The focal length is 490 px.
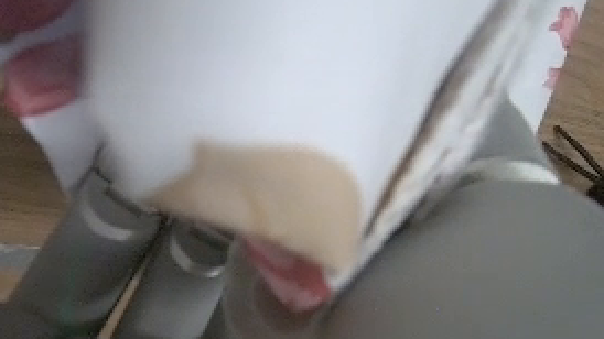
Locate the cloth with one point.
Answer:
(296, 1)

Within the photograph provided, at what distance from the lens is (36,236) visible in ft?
0.864

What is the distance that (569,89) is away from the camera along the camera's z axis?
0.313 metres

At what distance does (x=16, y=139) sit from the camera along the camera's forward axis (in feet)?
0.783

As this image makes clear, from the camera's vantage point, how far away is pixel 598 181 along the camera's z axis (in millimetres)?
335
